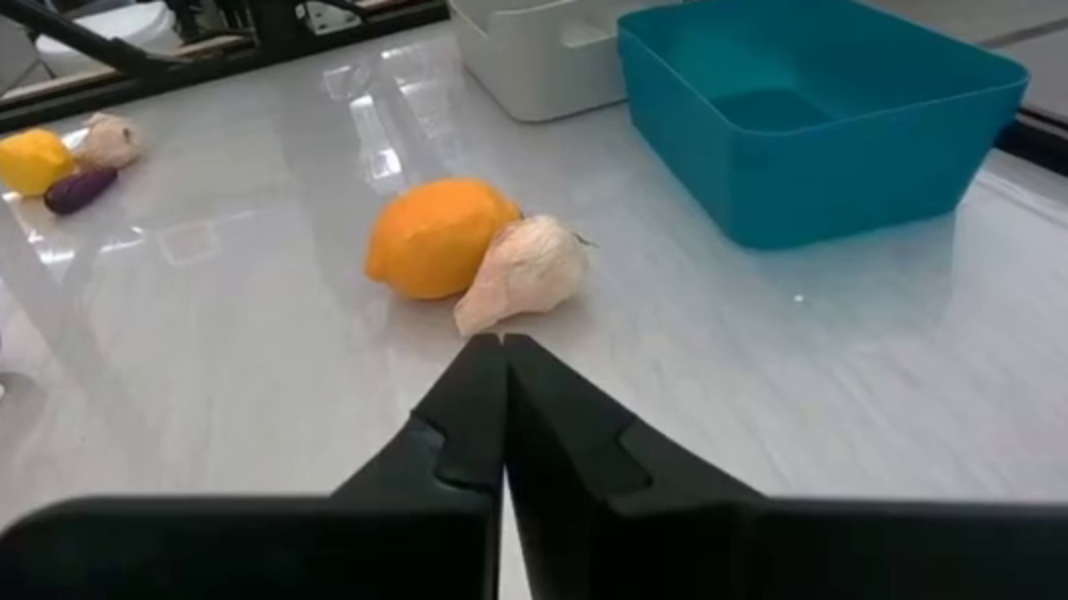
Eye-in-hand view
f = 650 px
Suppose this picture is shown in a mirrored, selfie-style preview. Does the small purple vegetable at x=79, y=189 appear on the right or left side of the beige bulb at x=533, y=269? Right
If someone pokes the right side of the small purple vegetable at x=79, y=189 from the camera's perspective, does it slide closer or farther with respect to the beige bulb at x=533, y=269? Farther
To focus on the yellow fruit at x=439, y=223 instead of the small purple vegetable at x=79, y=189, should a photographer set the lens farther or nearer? Nearer
